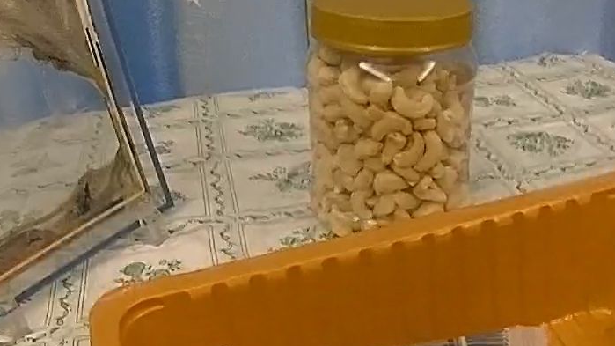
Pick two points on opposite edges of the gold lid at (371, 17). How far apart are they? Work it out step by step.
Real span ≈ 8.8 cm
Edge pixels: (310, 14), (472, 23)
Apparent span = sqrt((472 - 310)^2 + (23 - 14)^2) = 162 px
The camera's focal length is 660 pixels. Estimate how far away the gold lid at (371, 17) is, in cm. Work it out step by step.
Depth = focal length * real span / apparent span = 660 * 8.8 / 162 = 35.9 cm
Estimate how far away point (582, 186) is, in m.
0.313
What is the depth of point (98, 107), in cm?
36.1
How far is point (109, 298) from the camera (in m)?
0.243
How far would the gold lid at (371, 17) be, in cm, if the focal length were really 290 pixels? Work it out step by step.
Depth = focal length * real span / apparent span = 290 * 8.8 / 162 = 15.8 cm
